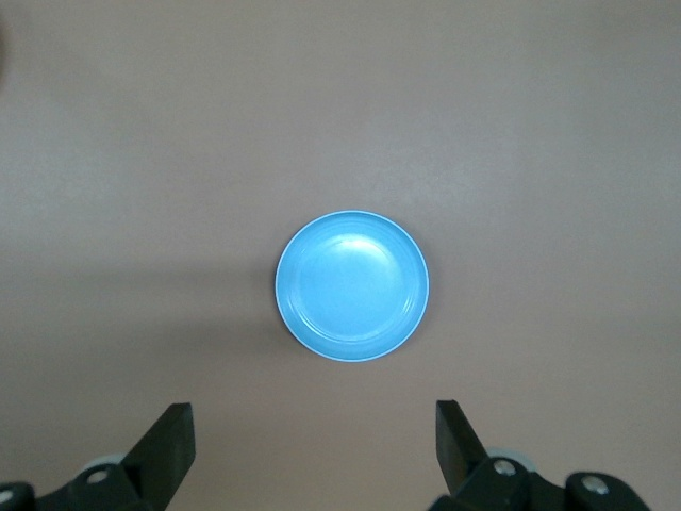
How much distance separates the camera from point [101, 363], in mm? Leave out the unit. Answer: 562
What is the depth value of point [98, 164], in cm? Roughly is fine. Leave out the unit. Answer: 54
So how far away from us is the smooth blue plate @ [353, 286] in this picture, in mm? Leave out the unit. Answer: 548
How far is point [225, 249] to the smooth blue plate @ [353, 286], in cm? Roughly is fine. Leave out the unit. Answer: 18
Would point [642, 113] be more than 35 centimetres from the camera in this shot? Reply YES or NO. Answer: YES
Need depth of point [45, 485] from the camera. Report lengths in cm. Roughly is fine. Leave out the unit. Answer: 58
